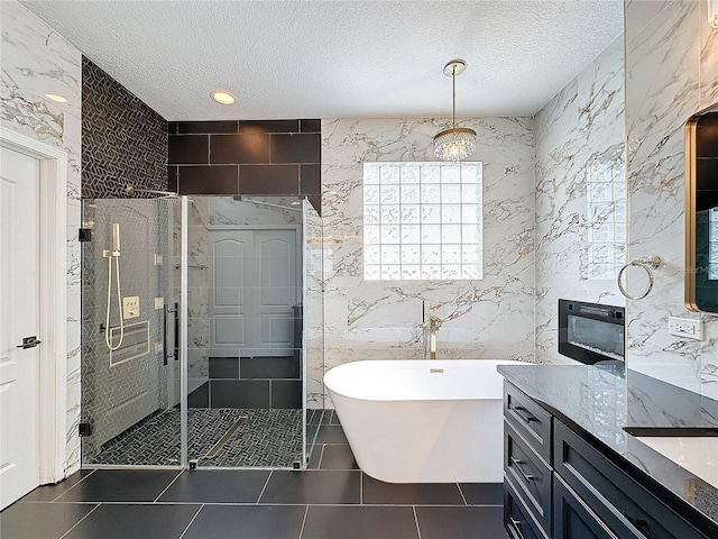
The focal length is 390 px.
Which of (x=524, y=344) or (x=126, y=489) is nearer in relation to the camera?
(x=126, y=489)

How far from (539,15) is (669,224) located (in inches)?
55.6

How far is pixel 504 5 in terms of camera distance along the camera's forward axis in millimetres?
2125

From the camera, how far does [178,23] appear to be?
2254 mm

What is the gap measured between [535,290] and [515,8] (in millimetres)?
2286

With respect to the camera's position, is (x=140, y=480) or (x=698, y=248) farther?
(x=140, y=480)

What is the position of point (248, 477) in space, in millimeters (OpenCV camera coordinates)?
(-706, 1330, 2498)

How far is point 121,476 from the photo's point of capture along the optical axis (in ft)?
8.23

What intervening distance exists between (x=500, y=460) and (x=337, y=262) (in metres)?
2.06

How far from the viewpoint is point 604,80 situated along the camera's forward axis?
2533mm

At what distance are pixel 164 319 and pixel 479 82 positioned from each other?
9.47 feet

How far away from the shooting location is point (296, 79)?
289 cm

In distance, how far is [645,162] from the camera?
1.71 m

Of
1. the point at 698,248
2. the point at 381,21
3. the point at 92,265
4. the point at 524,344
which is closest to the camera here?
the point at 698,248

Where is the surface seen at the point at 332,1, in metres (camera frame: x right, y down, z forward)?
(-0.14, -1.43, 2.09)

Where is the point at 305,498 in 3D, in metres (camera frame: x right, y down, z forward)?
(-0.31, 1.32, 2.27)

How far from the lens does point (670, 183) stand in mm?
1563

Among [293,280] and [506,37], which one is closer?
[506,37]

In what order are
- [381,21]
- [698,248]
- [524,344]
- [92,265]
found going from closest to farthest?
[698,248], [381,21], [92,265], [524,344]

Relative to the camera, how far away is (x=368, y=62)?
2641 millimetres

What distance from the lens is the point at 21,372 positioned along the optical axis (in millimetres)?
2232

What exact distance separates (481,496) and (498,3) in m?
2.76

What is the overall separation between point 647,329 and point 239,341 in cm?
268
